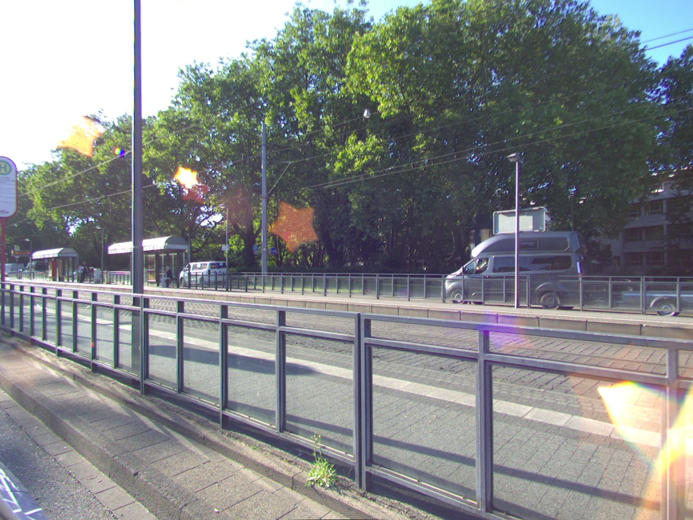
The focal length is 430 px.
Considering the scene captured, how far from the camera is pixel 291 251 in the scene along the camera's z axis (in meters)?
66.1

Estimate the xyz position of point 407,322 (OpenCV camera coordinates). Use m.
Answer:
(1.69, 1.69, 12.00)

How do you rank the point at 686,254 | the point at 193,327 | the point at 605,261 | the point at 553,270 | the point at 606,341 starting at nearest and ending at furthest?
the point at 606,341 < the point at 193,327 < the point at 605,261 < the point at 553,270 < the point at 686,254

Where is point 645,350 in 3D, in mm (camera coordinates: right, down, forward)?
(5444, 1608, 7962)

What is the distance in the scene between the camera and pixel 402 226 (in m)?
47.4

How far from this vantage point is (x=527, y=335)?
379 inches

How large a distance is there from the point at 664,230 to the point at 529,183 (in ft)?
134

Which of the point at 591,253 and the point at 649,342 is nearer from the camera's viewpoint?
the point at 649,342

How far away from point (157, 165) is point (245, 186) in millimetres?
8373

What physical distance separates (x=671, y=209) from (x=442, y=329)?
2023 inches

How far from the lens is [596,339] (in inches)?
362

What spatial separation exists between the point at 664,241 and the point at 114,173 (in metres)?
61.0

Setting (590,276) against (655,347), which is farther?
(590,276)

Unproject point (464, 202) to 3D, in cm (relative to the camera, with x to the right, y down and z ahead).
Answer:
(701, -331, 2576)

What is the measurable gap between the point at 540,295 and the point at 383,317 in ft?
18.6

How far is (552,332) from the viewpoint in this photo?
10.00 meters

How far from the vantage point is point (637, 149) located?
70.5ft

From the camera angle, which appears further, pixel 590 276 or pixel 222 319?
pixel 590 276

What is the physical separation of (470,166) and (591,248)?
14398 millimetres

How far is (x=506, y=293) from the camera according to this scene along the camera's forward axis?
15422mm

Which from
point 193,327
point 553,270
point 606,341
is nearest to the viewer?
point 606,341

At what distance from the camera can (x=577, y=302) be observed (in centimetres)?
1388

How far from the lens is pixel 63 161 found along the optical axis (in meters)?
58.0
